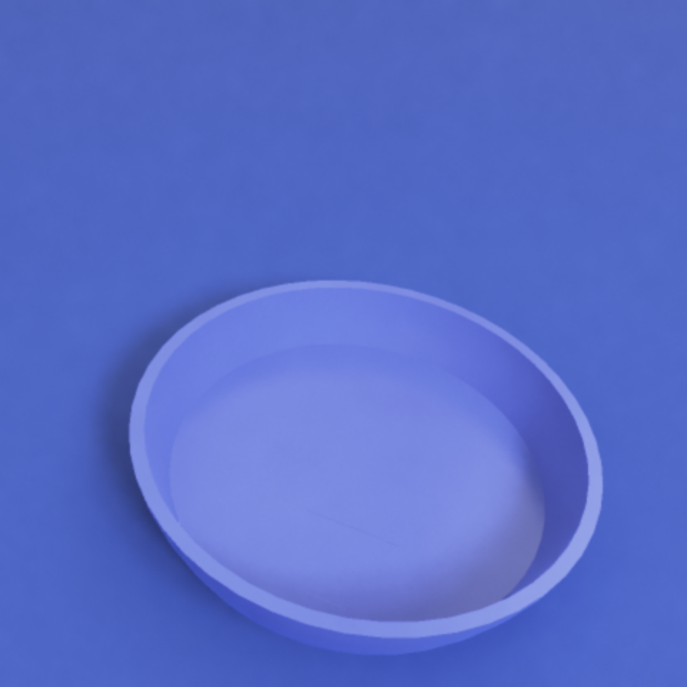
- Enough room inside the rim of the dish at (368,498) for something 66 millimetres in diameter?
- Yes.
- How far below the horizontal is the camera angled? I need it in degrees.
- 41°.
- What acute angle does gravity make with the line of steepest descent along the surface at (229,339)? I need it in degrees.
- 20°.
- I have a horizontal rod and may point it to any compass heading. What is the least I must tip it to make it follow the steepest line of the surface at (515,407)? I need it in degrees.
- 67°.
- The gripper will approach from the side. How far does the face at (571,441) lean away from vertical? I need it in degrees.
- 15°.
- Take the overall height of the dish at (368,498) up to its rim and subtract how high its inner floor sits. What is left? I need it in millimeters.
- 20 millimetres.
